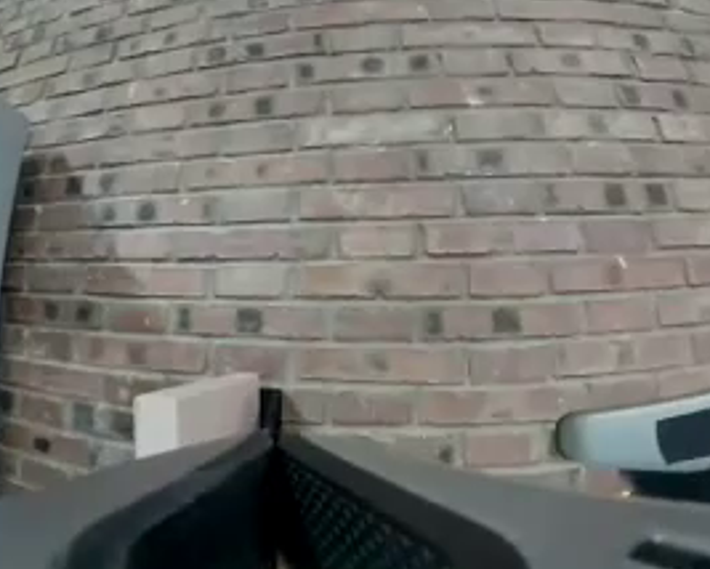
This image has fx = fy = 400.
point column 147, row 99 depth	606 mm
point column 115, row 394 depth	552 mm
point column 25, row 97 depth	614 mm
